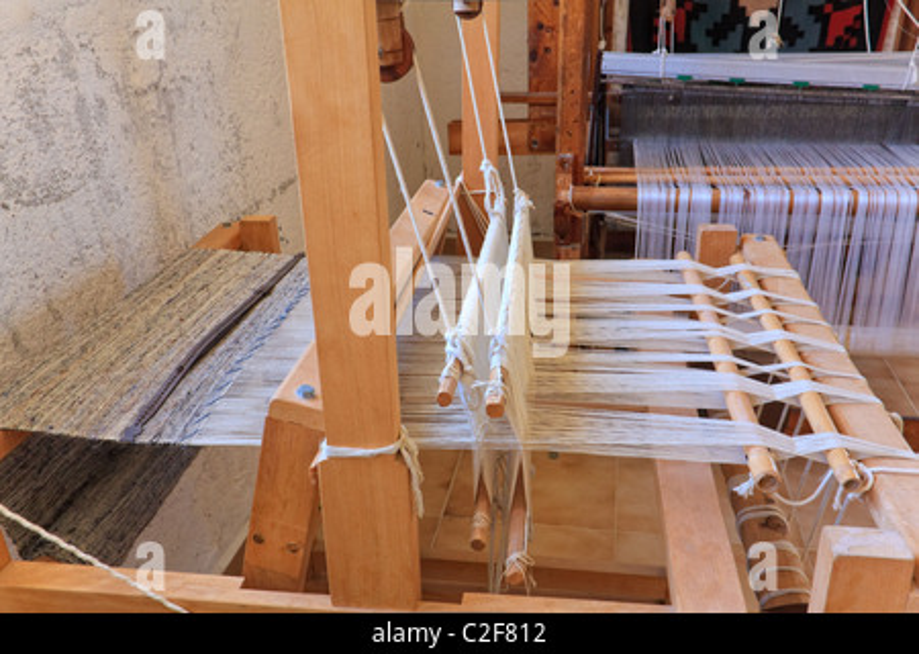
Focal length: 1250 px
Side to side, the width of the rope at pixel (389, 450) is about 12 cm.
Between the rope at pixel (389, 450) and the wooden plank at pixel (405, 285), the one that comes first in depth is the rope.
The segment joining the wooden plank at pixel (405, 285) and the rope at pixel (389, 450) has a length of 44 cm.
